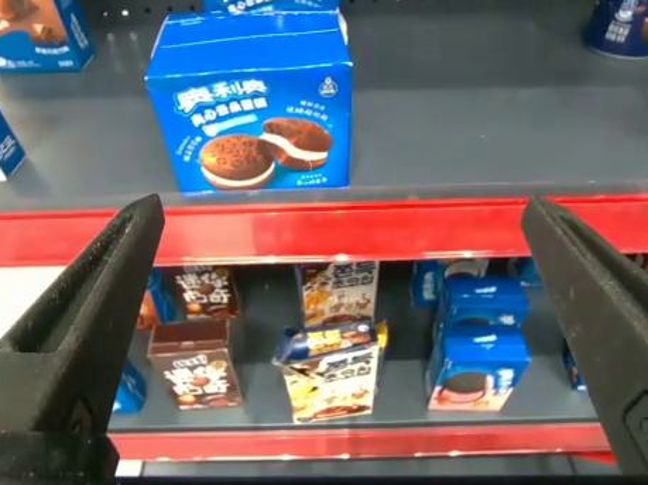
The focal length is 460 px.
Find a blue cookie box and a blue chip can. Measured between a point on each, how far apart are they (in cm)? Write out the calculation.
Blue cookie box: pixel (260, 62), depth ≈ 23.5 cm
Blue chip can: pixel (640, 6), depth ≈ 37.5 cm
Offset across the image ≈ 31.4 cm
Depth offset = 37.5 − 23.5 = 14.0 cm
Distance = √(offset across the image² + depth offset²) = √(31.4² + 14.0²) = 34.4 cm
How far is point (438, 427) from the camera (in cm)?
57.9
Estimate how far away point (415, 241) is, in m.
0.27
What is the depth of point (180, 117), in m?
0.25
